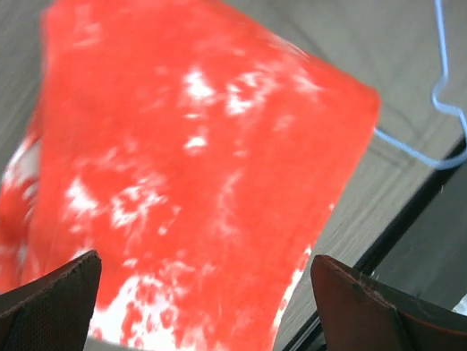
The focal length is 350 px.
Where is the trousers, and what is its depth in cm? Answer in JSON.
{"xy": [190, 179], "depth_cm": 25.3}
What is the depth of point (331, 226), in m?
0.335
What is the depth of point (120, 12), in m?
0.222
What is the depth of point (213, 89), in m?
0.236
